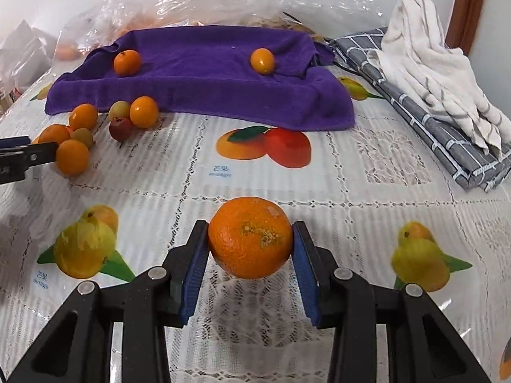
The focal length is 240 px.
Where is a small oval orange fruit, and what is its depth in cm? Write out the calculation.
Location: (262, 60)
Edge pixels: (249, 61), (275, 61)
Size in the image = 275 - 249 = 26 px
Actual size: about 3.2 cm
Depth = focal length * actual size / size in the image = 240 * 3.2 / 26 = 29.5 cm
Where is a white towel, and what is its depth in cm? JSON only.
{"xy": [438, 71], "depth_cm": 22.1}
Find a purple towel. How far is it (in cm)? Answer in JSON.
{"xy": [197, 82], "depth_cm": 22.4}
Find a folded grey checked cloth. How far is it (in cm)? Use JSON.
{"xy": [442, 130], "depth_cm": 20.1}
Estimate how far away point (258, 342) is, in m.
0.11
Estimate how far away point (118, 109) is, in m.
0.22
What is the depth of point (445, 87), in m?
0.21
